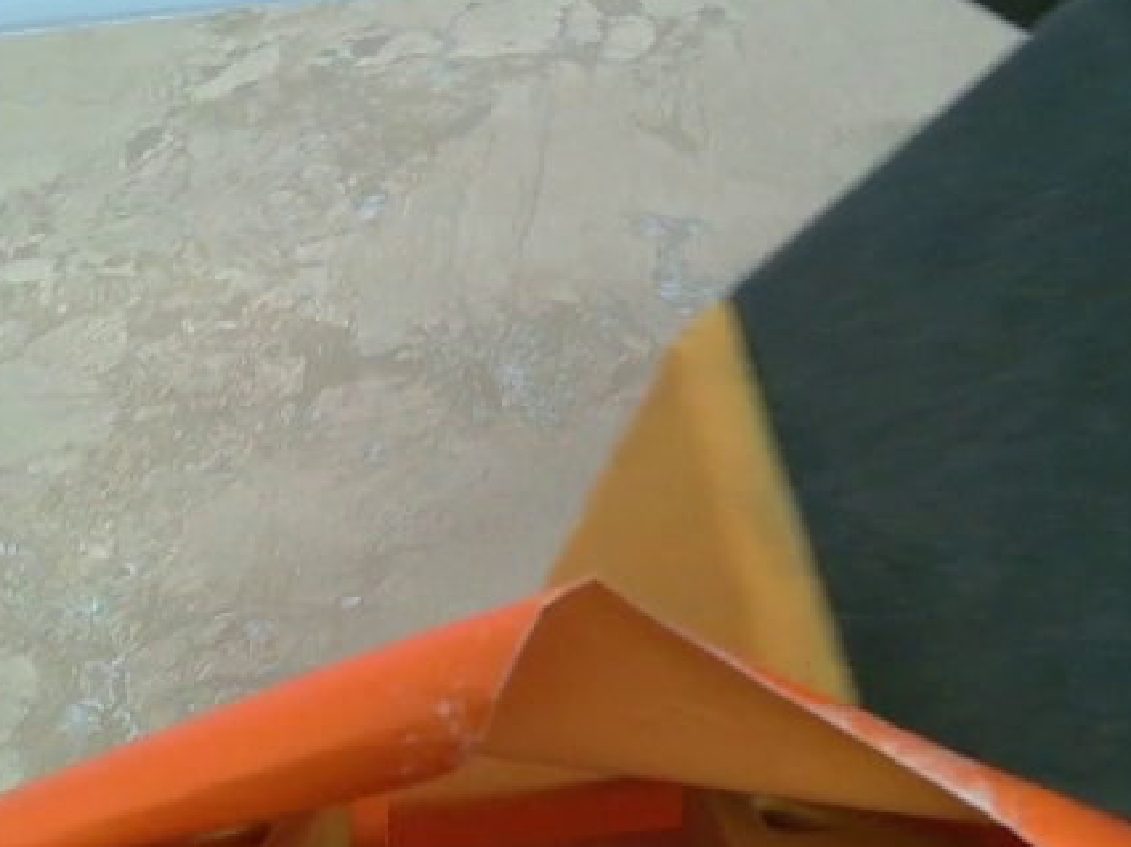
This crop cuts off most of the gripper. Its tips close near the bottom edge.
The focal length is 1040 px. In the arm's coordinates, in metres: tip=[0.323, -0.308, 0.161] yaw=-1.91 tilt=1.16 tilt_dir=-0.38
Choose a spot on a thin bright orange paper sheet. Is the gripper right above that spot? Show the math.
Thin bright orange paper sheet: at (550, 686)
Going straight down, the gripper lands at: (524, 834)
Error right in the picture ~ -0.002 m
Error up in the picture ~ -0.002 m
Picture right, in the arm's axes = (cos(yaw), sin(yaw)) = (cos(-1.91), sin(-1.91)) = (-0.333, -0.943)
Picture up, in the arm's axes = (-sin(yaw), cos(yaw)) = (0.943, -0.333)
Move = error right * picture right + error up * picture up = -0.002 * (-0.333, -0.943) + (-0.002) * (0.943, -0.333) = (-0.001, 0.003) m
Goal = tip + move = (0.323, -0.308) + (-0.001, 0.003) = (0.322, -0.305) m
Length of the move = sqrt((-0.001)**2 + 0.003**2) = 0.003 m
Lined up (within 0.02 m)? 0.003 < 0.02, so yes
